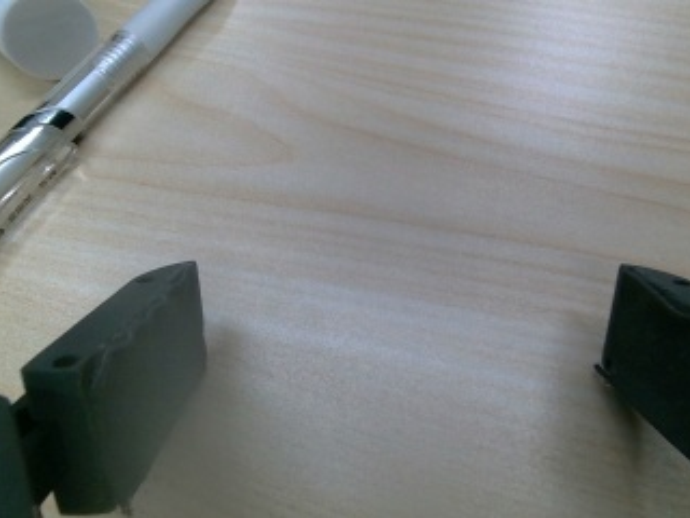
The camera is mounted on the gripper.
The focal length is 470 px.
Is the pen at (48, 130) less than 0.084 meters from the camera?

No

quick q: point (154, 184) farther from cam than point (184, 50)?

No

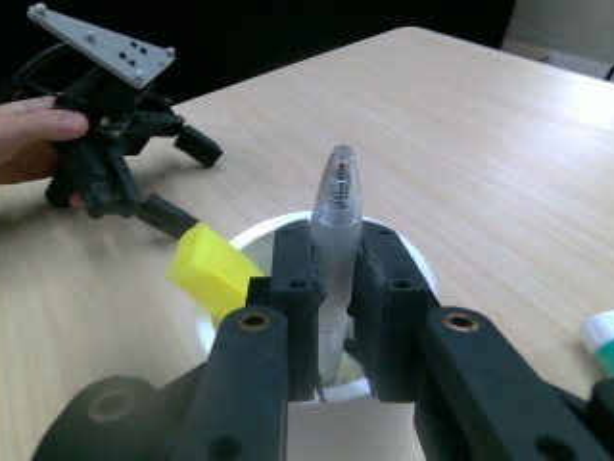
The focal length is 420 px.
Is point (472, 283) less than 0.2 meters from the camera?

No

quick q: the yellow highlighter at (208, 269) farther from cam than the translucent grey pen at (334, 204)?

Yes

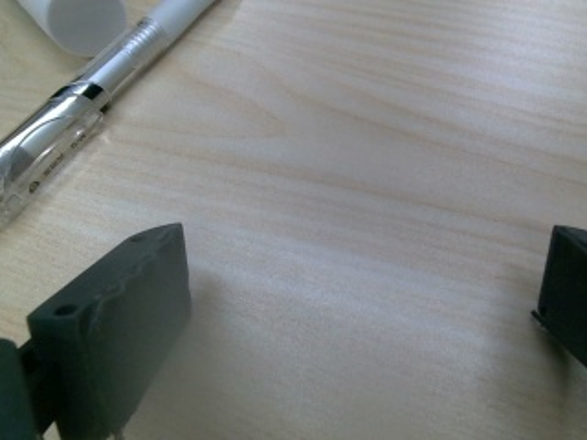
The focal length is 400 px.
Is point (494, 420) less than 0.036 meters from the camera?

No

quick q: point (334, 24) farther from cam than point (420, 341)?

Yes

